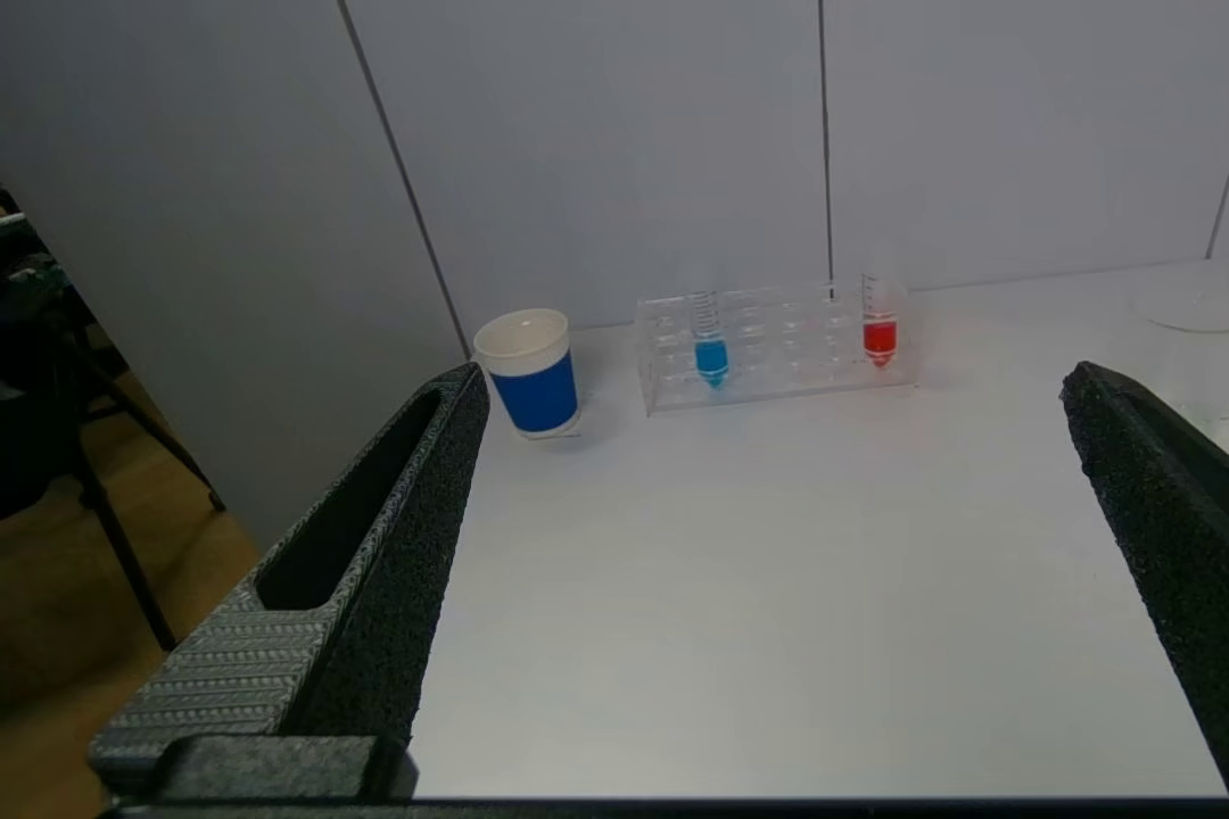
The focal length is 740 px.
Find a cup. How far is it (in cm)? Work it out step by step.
Location: (524, 345)
Edges: (517, 310), (534, 438)
Span in pixels = √((534 - 517)² + (438 - 310)²) = 129 px
Physical span ≈ 11.3 cm
Depth = focal length × physical span / span in pixels = 740 × 11.3 / 129 = 64.8 cm
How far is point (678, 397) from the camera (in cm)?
65.7
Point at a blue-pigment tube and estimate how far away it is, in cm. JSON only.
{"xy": [710, 350], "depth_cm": 64.5}
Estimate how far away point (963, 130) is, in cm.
68.4
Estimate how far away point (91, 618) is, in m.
1.725
